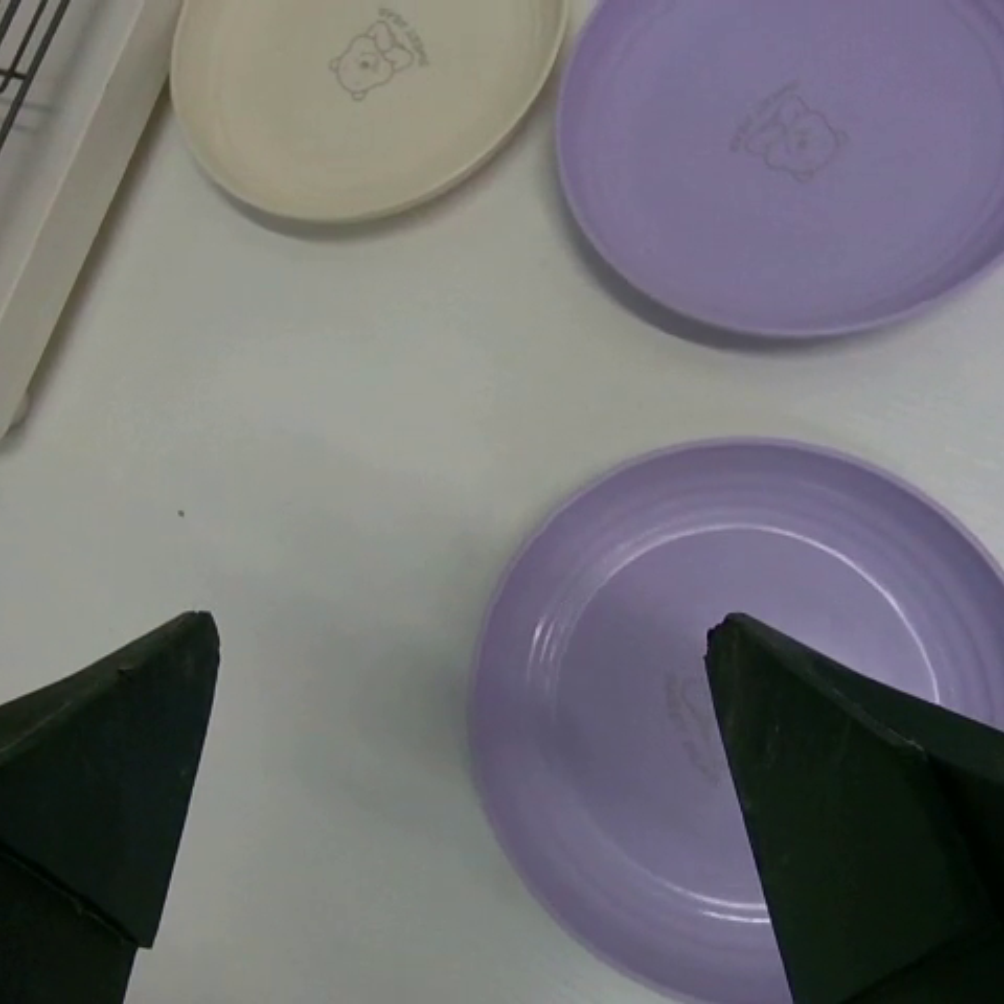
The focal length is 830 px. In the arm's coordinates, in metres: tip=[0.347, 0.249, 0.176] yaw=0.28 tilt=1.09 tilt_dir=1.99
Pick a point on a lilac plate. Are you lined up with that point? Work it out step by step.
Lilac plate: pixel (797, 168)
Going straight down, the gripper lands at: (590, 666)
Error right in the picture ≈ 0.095 m
Error up in the picture ≈ 0.201 m
Picture right, in the arm's axes = (cos(yaw), sin(yaw)) = (cos(0.28), sin(0.28)) = (0.961, 0.276)
Picture up, in the arm's axes = (-sin(yaw), cos(yaw)) = (-0.276, 0.961)
Move = error right × picture right + error up × picture up = 0.095 × (0.961, 0.276) + 0.201 × (-0.276, 0.961) = (0.036, 0.219) m
Goal = tip + move = (0.347, 0.249) + (0.036, 0.219) = (0.383, 0.468) m
Length of the move = √(0.036² + 0.219²) = 0.222 m
Lined up (within 0.02 m)? 0.222 ≥ 0.02, so no
